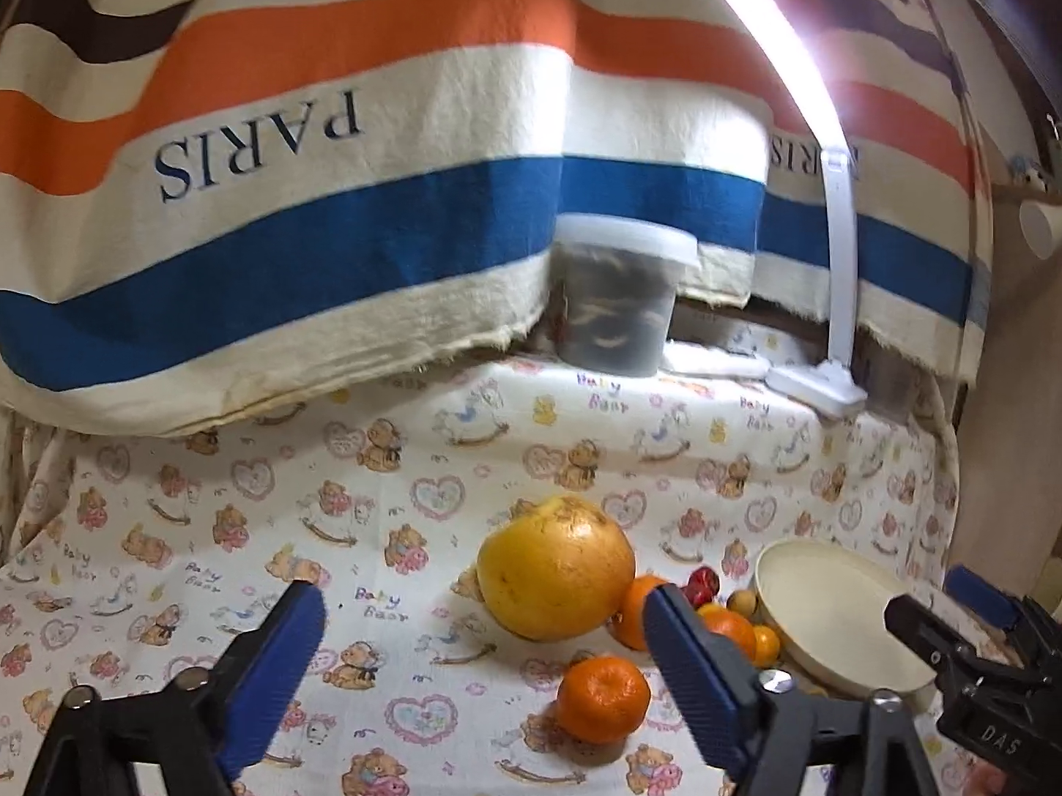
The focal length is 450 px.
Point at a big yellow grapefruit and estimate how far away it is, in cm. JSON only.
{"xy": [557, 570], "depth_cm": 22.1}
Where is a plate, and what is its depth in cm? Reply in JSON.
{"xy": [822, 594], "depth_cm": 28.9}
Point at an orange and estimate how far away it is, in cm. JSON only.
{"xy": [602, 699], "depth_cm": 18.0}
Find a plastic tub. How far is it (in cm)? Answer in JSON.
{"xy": [627, 269], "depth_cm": 26.1}
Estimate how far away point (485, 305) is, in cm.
24.6
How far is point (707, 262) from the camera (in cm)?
29.8
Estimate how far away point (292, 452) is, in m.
0.285
